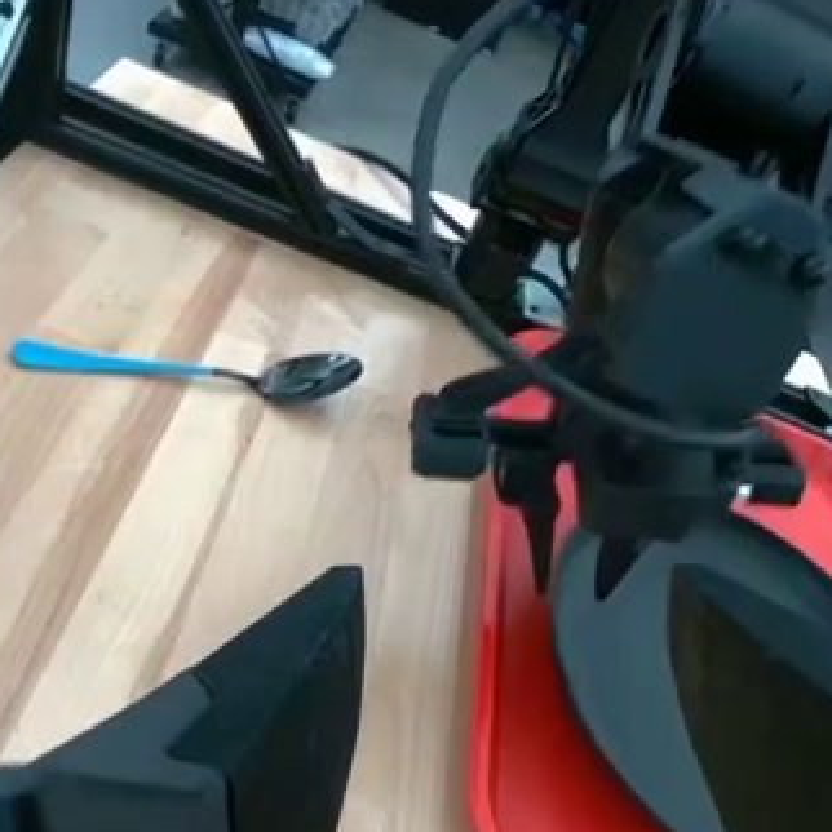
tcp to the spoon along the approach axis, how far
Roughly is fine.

About 0.39 m, forward only.

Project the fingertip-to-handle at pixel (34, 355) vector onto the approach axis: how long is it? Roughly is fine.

It's 0.34 m.

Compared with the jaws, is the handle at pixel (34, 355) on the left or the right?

From what I can see, left.

